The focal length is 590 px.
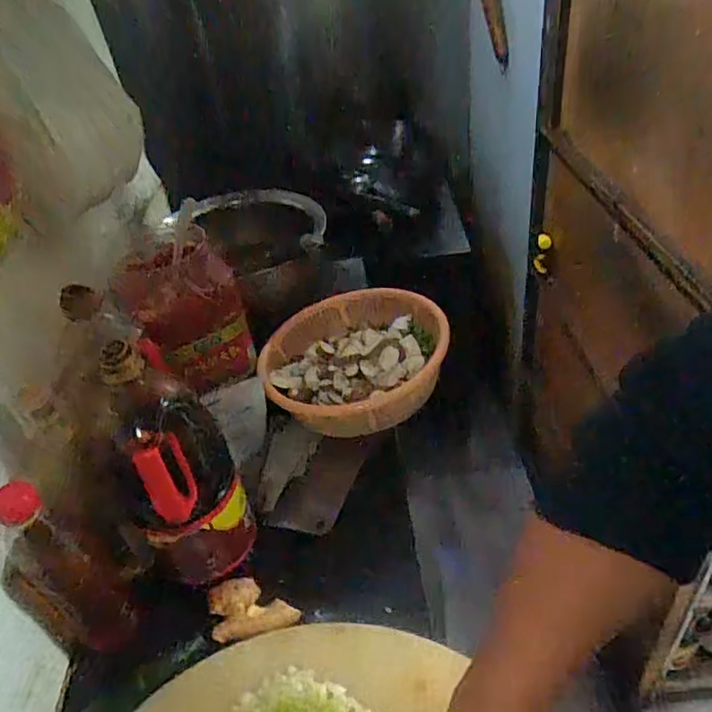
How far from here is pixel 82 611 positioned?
1.794 ft

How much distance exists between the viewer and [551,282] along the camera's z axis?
126.1 cm

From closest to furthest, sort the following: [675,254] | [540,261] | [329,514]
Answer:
[329,514] → [675,254] → [540,261]

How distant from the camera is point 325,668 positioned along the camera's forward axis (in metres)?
0.524

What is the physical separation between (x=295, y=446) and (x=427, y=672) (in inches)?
11.90

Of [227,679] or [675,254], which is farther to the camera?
[675,254]

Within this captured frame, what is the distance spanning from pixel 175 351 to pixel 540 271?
846mm

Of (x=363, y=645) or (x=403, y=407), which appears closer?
(x=363, y=645)

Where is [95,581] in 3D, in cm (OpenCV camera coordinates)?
(-24.6, 21.3, 56.1)

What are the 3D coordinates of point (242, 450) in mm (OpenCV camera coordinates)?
(-133, 111, 699)

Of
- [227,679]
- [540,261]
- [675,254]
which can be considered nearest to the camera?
[227,679]

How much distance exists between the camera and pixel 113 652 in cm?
54.9

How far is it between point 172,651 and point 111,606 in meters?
0.072

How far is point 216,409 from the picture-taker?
0.697 meters

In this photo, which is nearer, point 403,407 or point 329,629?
point 329,629

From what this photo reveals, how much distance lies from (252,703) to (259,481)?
0.811ft

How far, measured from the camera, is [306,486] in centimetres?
70.9

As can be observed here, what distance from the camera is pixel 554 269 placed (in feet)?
4.112

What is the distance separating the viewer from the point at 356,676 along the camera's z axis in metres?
0.517

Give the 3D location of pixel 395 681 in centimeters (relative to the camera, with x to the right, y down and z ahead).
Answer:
(3.3, 27.8, 50.8)

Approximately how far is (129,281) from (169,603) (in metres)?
0.366

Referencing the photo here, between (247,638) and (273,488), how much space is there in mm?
171

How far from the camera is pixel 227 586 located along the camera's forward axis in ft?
1.978
